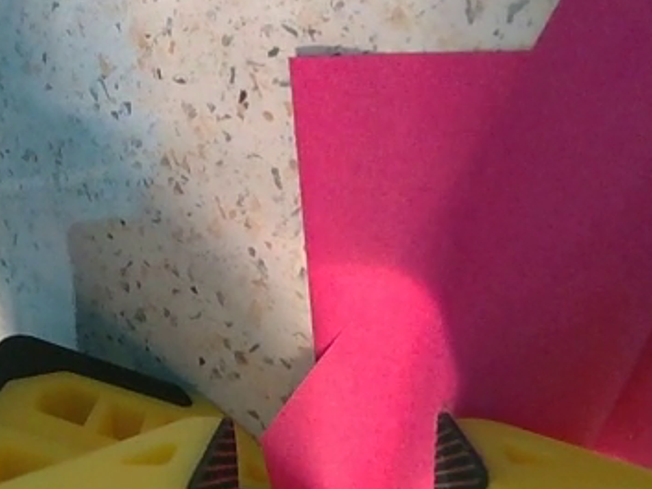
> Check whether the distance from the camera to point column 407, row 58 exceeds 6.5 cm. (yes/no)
yes
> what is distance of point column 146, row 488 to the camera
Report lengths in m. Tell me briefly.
From the lens, point column 146, row 488 is about 0.073 m away.
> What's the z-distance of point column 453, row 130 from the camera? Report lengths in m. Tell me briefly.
Point column 453, row 130 sits 0.097 m from the camera.
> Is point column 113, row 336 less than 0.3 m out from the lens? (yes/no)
yes
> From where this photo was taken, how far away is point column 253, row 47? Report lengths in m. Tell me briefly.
Point column 253, row 47 has a depth from the camera of 0.115 m.
